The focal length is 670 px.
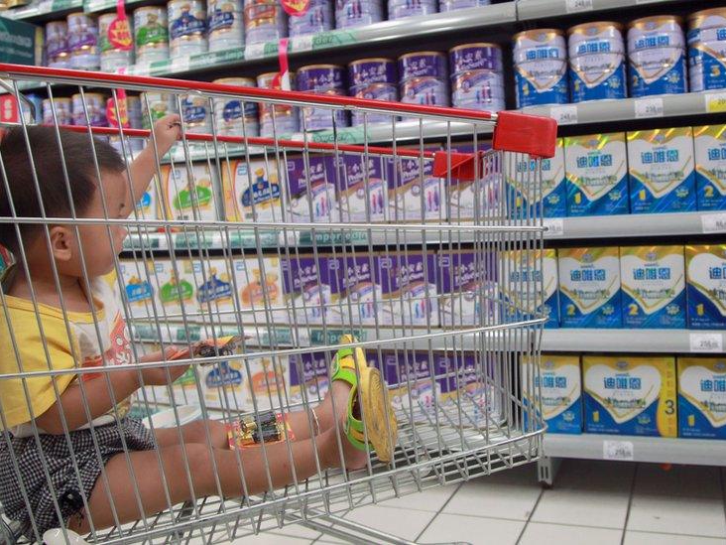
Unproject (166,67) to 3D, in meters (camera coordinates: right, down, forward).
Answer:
(-0.69, -0.73, 2.37)

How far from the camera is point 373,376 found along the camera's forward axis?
3.10ft

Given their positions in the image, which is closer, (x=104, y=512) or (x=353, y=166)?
(x=104, y=512)

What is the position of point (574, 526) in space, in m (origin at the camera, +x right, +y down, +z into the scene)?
(0.54, 0.65, 1.71)

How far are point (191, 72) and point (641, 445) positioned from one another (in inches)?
81.2

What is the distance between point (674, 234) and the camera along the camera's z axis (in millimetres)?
1788

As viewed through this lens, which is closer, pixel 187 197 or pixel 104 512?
pixel 104 512

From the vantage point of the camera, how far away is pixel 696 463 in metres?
1.79

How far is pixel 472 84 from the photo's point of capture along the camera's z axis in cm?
201

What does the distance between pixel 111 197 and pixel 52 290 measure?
18cm

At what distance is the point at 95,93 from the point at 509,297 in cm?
214

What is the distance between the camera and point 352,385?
1.06 m

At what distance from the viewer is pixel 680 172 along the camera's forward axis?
1.82m

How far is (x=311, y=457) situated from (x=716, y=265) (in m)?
1.36

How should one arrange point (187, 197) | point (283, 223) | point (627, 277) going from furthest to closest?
point (187, 197), point (627, 277), point (283, 223)

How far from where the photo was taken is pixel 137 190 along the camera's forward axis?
39.2 inches

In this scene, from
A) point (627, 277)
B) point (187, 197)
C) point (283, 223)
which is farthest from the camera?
point (187, 197)

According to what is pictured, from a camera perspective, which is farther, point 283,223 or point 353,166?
point 353,166

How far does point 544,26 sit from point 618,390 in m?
1.19

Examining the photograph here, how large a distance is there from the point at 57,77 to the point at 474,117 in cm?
55

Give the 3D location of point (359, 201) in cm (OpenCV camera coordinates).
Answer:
(-1, -22, 210)

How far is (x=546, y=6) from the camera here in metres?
1.86

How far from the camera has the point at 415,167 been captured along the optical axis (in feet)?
6.27
